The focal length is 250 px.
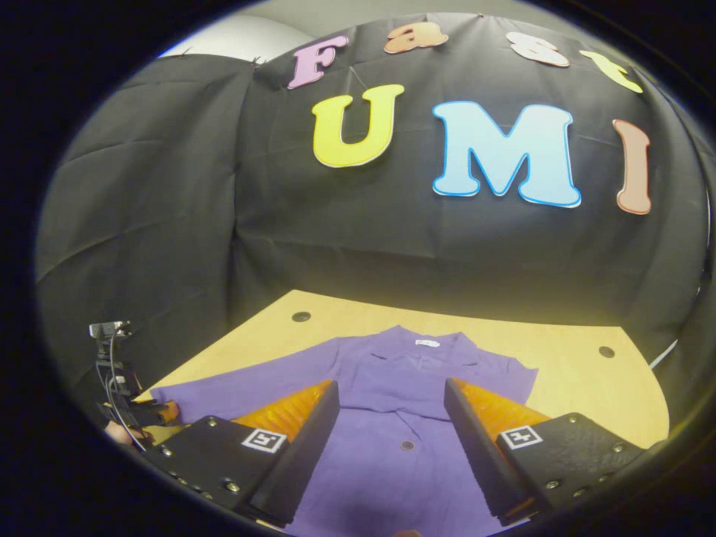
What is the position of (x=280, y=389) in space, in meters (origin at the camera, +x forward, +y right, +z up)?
(0.375, -0.153, -0.249)

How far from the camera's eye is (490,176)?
0.459 m

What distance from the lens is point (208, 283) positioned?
3.130 feet

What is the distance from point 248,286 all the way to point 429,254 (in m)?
0.813

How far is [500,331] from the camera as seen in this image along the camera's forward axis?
0.500 metres

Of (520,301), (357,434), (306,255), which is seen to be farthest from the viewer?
(306,255)

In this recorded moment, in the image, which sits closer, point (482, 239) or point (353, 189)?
point (482, 239)

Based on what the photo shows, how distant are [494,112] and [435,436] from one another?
764 mm

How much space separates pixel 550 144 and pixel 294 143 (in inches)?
29.92

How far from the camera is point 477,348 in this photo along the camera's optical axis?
450 mm

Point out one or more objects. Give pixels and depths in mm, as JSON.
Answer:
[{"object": "collar", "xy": [428, 344], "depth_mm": 491}]

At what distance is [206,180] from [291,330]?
2.658 ft

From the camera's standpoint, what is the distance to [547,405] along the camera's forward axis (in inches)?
9.91

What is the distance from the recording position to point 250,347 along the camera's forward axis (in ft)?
1.690

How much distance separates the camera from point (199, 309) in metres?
0.928

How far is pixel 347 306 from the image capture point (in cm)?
70.5

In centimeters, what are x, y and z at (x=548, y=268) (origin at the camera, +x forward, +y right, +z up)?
(45.2, 46.3, 0.3)

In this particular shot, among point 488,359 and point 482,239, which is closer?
point 488,359
